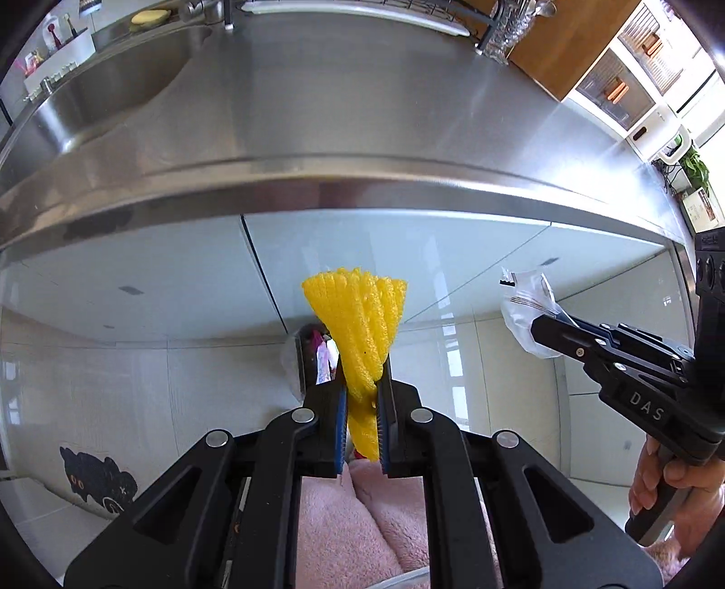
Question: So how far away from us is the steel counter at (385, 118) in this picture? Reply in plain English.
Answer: Approximately 0.193 m.

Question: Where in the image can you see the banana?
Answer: I don't see a banana.

